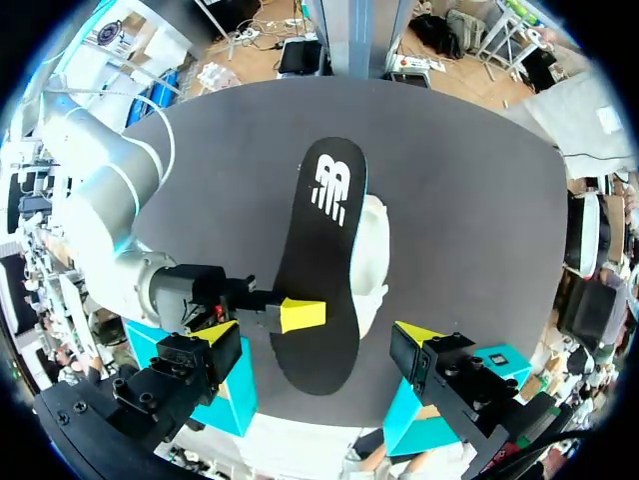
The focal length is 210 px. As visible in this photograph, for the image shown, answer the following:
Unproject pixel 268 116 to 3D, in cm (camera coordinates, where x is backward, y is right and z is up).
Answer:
(-40.6, -11.2, 29.1)

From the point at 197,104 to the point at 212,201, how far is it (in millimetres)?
302

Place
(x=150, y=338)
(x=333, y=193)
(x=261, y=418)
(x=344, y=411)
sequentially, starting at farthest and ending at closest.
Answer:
(x=261, y=418)
(x=344, y=411)
(x=150, y=338)
(x=333, y=193)

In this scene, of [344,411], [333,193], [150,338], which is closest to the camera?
[333,193]

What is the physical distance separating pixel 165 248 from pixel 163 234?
0.040m

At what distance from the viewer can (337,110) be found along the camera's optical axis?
386mm

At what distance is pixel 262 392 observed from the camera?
1.659 feet

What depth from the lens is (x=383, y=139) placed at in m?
0.384

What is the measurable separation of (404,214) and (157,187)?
446 mm

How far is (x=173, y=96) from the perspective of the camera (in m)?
1.091

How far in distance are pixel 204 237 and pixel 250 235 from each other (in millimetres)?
130

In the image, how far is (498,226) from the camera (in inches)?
14.50

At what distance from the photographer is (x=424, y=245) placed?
0.401 m

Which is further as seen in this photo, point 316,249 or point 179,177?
point 179,177

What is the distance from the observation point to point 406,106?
1.195 ft

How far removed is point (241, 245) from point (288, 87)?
0.387 metres

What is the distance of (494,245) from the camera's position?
1.232ft

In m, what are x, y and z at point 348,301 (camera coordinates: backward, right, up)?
(-0.177, 0.027, -0.048)

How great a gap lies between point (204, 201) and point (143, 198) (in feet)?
0.799

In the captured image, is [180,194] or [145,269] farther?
[180,194]

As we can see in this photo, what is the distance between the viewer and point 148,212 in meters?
0.481

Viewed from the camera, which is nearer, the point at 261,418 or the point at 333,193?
the point at 333,193

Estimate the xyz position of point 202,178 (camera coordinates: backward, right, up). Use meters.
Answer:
(-0.444, -0.282, 0.163)
